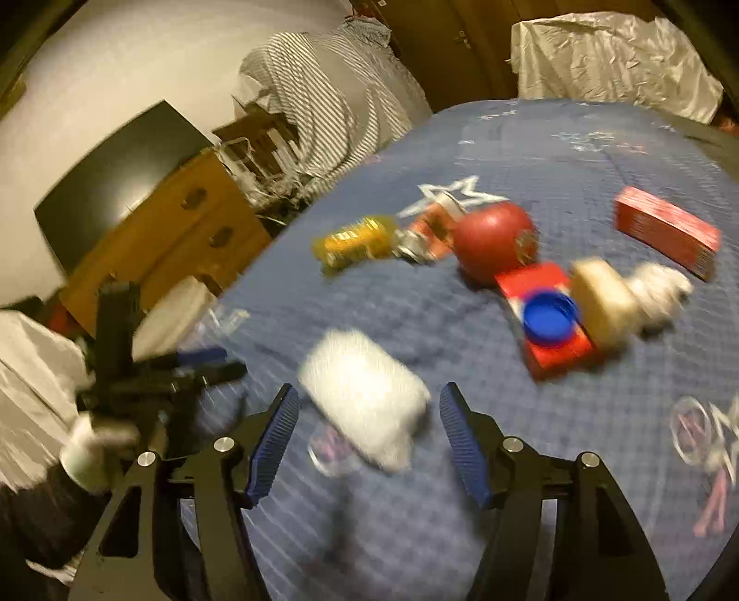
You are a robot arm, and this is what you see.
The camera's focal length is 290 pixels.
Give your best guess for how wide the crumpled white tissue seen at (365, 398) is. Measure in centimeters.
5.8 cm
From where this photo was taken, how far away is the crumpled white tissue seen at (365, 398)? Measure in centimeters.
16.4 cm
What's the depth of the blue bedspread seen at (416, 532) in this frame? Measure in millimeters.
125 mm
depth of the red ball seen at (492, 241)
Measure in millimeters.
207 mm
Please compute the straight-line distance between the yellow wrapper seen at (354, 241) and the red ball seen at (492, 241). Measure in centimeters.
16.8 cm
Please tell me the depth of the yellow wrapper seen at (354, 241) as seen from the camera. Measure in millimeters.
325 mm
